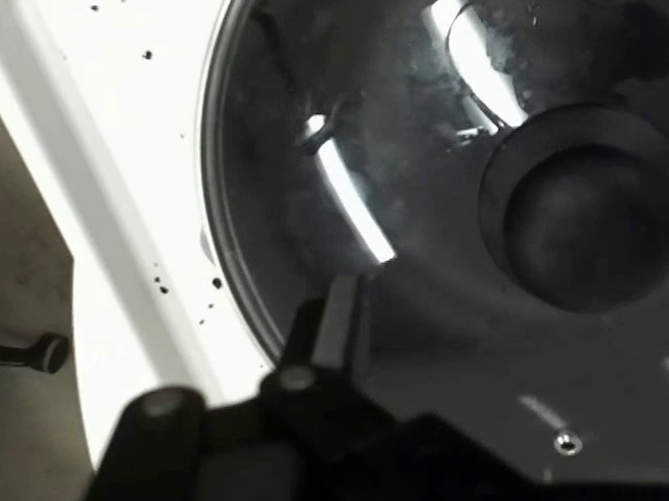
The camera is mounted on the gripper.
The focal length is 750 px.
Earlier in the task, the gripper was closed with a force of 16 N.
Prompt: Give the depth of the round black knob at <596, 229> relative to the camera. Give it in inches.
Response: about 6.7 in

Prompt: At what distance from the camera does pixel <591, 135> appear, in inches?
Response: about 7.0 in

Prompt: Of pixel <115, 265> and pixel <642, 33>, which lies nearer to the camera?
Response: pixel <642, 33>

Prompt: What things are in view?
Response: In view are a shiny dark lid with a round knob, a white surface with dark specks, part of a black gripper, and a dark rod-like object at the left edge.

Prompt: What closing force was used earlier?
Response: 16 N

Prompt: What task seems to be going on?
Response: The gripper seems to be reaching toward or handling a rounded, shiny lid.

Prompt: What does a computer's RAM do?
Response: RAM temporarily holds the data and programs that the computer is currently using.

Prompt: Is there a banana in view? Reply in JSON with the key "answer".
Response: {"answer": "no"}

